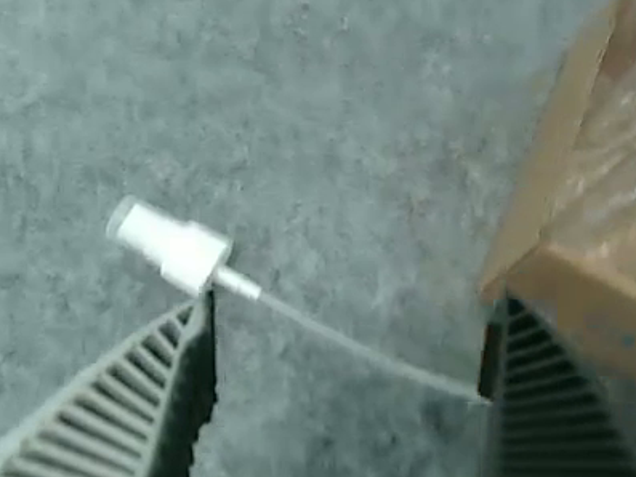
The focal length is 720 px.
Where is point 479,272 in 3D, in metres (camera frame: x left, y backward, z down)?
(-0.058, -0.261, 0.012)

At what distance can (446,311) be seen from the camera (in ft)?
0.833

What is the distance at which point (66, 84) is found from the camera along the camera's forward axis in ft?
0.859

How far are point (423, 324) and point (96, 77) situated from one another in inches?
5.86

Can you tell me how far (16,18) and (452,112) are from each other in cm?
17.1

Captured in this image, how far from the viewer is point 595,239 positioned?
0.264 meters

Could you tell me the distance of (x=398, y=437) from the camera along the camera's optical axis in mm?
237

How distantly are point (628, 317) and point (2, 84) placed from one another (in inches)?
9.06

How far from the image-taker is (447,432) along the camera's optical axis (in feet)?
0.787

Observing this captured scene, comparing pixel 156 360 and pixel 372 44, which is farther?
pixel 372 44

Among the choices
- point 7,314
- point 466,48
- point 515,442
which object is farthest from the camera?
point 466,48

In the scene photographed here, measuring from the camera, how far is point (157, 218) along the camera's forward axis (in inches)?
9.76

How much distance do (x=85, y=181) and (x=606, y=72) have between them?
0.210m

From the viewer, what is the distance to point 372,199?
264mm

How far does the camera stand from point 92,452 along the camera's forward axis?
8.9 cm

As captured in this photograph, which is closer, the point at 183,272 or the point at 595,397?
the point at 595,397

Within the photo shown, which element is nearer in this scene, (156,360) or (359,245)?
(156,360)

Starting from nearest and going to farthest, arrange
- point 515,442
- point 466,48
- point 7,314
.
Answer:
point 515,442, point 7,314, point 466,48

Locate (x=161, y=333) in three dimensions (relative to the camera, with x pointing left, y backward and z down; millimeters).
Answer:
(24, -112, 15)

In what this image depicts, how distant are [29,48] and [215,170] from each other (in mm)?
85

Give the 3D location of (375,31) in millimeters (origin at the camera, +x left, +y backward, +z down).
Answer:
(-23, -291, -84)

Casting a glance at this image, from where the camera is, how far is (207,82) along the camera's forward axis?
27.1 centimetres

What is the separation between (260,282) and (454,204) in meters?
0.078
